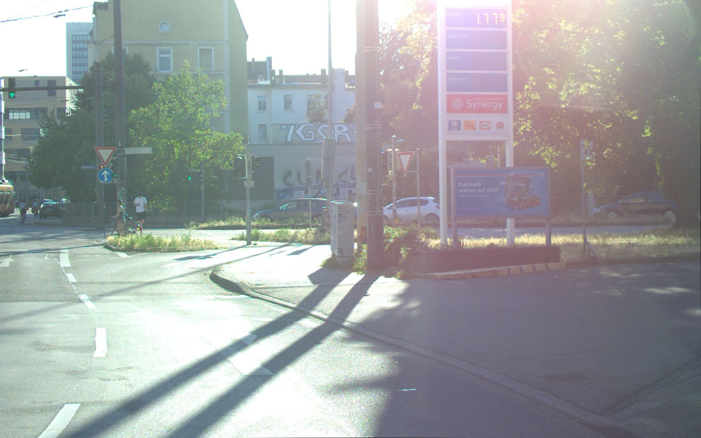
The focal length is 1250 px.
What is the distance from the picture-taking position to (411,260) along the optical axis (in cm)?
2431

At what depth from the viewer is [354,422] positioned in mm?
9083

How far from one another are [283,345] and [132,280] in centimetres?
1231

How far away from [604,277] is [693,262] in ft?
15.0

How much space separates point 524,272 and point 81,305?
7550mm

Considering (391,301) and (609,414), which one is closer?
(609,414)

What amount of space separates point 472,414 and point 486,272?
474 inches

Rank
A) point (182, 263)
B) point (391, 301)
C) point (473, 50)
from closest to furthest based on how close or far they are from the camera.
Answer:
point (391, 301), point (473, 50), point (182, 263)

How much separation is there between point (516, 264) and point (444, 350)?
362 inches

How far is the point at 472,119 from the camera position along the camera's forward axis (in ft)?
96.8

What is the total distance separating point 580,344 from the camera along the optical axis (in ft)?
42.7

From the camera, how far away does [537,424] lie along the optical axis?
29.3ft

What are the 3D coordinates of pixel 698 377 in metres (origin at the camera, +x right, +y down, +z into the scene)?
(2.94, 1.36, 10.49)

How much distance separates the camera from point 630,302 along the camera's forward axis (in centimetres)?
1647

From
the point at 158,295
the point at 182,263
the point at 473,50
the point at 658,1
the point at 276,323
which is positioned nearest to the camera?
the point at 276,323

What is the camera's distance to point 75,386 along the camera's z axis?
10857 millimetres

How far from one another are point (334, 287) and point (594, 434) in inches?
526

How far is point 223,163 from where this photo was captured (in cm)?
7686

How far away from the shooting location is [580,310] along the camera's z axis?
52.2 feet

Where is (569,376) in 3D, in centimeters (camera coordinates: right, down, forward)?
(195, 142, 1103)

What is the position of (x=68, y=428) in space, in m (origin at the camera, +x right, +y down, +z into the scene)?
(-1.95, 1.48, 8.70)

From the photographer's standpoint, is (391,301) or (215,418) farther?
(391,301)
